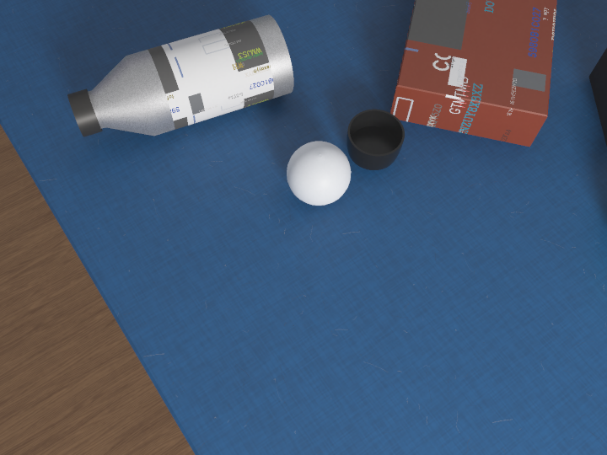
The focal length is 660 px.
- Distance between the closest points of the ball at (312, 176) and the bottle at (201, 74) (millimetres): 50
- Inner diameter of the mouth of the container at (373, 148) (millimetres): 37
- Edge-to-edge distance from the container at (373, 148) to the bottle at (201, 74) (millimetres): 48
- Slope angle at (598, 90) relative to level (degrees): 90
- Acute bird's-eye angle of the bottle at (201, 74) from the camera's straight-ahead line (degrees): 64
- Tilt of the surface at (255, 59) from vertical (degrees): 53
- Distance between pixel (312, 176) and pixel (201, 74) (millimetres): 102
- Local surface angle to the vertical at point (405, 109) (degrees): 0
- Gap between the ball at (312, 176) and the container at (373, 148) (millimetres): 12
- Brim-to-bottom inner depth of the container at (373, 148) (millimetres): 17
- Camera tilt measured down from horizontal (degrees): 63
